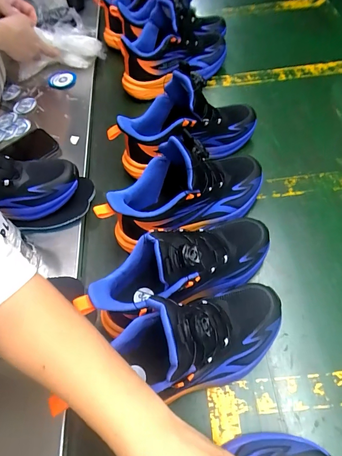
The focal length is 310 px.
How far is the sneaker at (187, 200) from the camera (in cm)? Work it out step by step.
Edges: (93, 212), (257, 160)
Real size parallel to the image plane ≈ 24.4 cm
Size in pixels = √((257 − 93)² + (212 − 160)²) = 172 px
Distance from the camera = focal length × real size / size in pixels = 310 × 24.4 / 172 = 44.0 cm
